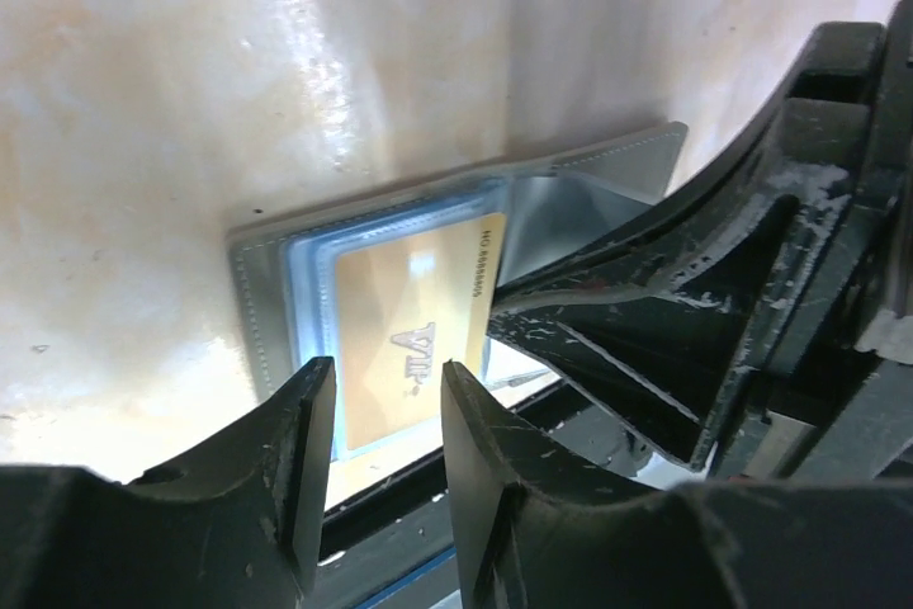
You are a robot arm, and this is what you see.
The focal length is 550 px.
<question>Measure the gap from the fingertips to the gold credit card at pixel [414, 282].</question>
<answer>roughly 30 mm</answer>
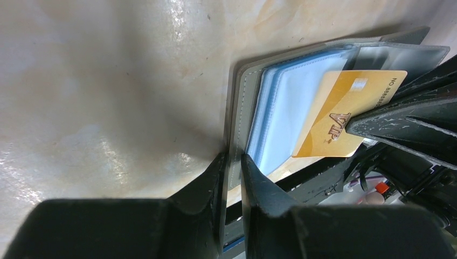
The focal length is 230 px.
<question>Measure the gap from the fingertips to the gold credit card at pixel [364, 89].</question>
<answer>roughly 97 mm</answer>
